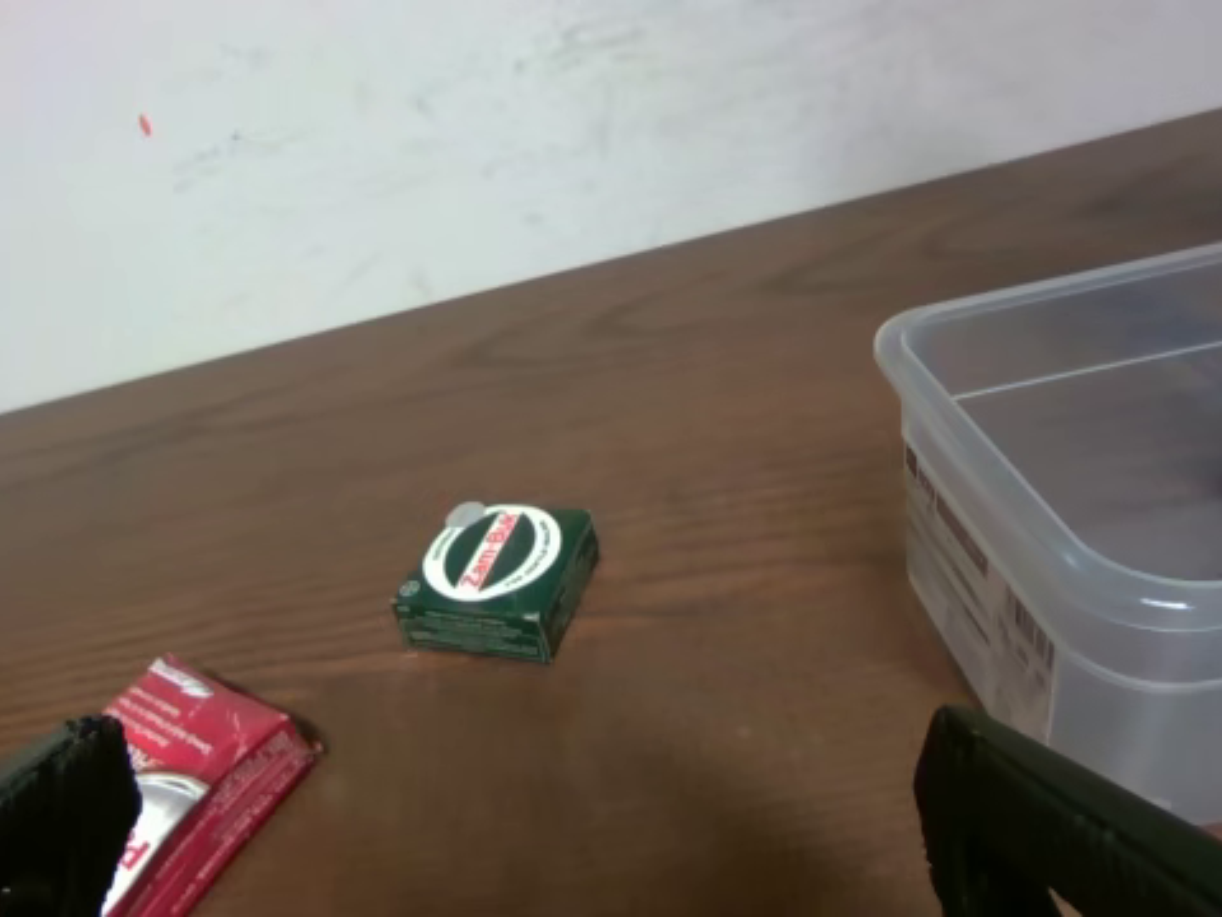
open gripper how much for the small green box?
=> 6.5 cm
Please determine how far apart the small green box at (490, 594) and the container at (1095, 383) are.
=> 21.8 cm
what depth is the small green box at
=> 31.1 cm
